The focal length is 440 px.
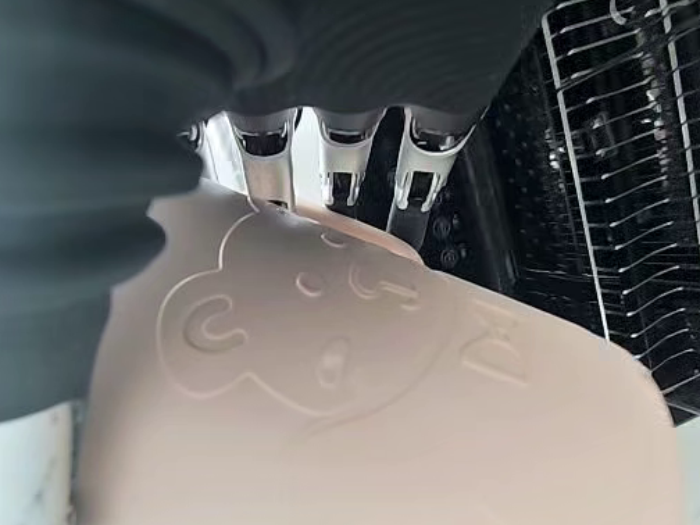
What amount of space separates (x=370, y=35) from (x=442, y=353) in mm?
65

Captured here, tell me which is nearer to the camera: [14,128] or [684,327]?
[14,128]

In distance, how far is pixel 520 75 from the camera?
0.434m

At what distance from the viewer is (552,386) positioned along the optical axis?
0.338 feet

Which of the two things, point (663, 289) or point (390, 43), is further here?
point (663, 289)

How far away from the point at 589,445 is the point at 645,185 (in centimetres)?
45.1

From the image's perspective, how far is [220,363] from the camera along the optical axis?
8.8 centimetres

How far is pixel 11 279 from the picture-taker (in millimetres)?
49

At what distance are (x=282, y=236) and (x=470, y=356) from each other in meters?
0.051

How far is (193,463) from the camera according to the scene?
0.260 feet

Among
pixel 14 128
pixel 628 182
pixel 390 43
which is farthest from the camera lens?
pixel 628 182

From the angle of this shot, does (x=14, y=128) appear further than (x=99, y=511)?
No

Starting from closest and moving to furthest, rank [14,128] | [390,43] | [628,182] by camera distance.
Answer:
[14,128], [390,43], [628,182]

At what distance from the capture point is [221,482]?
79 mm

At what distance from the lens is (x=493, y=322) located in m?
0.108

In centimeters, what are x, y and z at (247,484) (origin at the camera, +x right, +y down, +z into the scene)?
(-1.9, 4.3, 8.0)

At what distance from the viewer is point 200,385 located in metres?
0.085

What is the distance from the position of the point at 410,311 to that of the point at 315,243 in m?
0.028

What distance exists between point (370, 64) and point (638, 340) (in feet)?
1.681

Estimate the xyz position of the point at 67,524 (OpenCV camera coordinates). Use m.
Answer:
(-0.051, 0.047, 0.071)

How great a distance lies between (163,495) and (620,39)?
1.720 ft

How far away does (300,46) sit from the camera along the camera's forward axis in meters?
0.067

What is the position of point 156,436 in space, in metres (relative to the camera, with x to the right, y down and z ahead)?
(-0.038, 0.034, 0.080)
